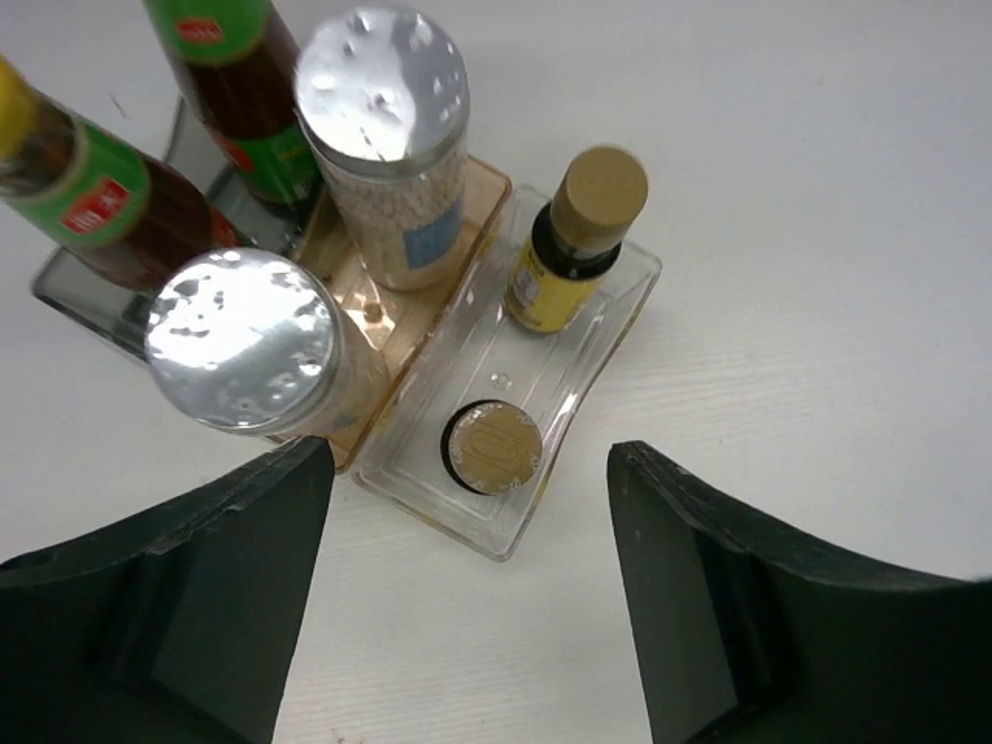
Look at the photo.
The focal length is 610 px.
| sideways alignment to the yellow-labelled bottle at column 569, row 251 (centimeters) | right by 3 |
| side shift to align with the silver-lidded jar at column 380, row 84 (centimeters) | left by 3 |
| the silver-lidded jar at column 380, row 84 distance along gripper axis (centimeters) | 12 |
| fingertip approach distance the yellow-labelled bottle at column 569, row 251 (centimeters) | 10 |
